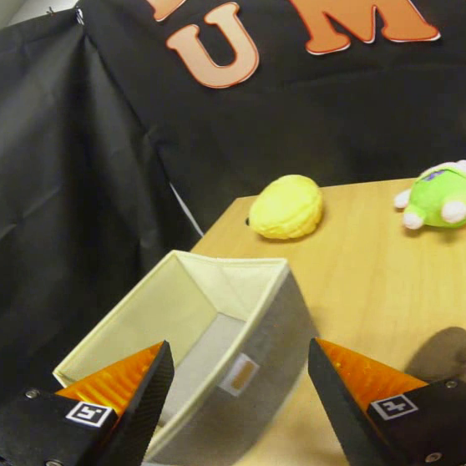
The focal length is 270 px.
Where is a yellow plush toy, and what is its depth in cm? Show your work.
Pixel: (286, 207)
Edge pixels: (250, 207), (323, 207)
Size in pixels = 323 − 250 = 73 px
Physical size ≈ 15.3 cm
Depth = focal length × physical size / size in pixels = 270 × 15.3 / 73 = 56.6 cm
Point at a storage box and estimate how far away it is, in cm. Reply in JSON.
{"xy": [196, 338], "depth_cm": 40.2}
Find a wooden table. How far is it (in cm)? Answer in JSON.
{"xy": [397, 287], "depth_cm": 34.7}
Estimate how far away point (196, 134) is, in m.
0.929
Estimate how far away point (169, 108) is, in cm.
90.3
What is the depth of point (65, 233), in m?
0.776
